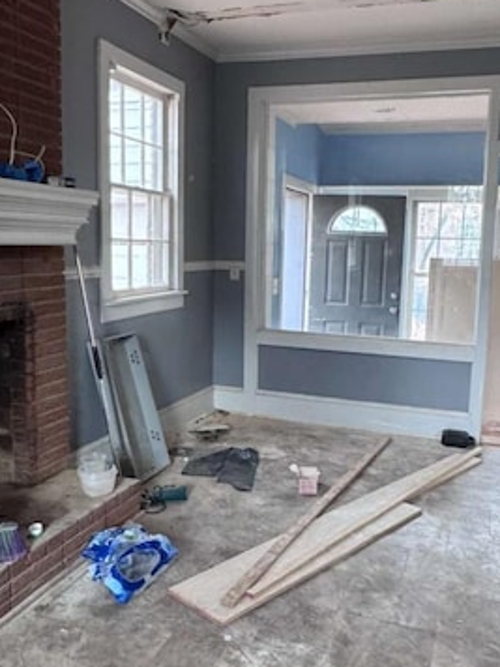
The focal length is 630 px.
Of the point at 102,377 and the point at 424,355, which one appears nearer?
the point at 102,377

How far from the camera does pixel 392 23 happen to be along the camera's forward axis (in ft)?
13.4

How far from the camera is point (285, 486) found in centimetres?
374

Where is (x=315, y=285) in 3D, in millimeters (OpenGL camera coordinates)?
(592, 422, -5535)

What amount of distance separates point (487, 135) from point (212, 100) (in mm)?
2109

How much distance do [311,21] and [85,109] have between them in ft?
5.50

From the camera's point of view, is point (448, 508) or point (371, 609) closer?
point (371, 609)

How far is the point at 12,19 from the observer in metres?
2.88

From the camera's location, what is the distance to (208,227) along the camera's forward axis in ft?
16.7

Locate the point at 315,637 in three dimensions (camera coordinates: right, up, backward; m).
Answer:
(0.25, -1.13, -2.36)

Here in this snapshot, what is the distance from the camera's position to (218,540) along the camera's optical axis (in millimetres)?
3070

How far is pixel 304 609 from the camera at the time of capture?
2.54 meters

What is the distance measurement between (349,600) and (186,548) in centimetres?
82

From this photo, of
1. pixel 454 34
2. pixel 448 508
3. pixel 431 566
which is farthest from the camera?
pixel 454 34

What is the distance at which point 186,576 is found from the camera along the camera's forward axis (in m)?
2.77

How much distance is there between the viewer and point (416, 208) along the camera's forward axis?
530cm

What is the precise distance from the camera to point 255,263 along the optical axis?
200 inches

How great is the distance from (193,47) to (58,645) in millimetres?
3963

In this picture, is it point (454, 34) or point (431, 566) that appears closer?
point (431, 566)

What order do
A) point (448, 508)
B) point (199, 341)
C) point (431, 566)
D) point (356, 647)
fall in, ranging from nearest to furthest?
point (356, 647)
point (431, 566)
point (448, 508)
point (199, 341)

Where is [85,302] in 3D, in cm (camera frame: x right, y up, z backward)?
(-89, 17, -348)

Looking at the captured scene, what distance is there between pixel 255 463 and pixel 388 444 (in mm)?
1058

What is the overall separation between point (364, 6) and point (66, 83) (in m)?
1.86
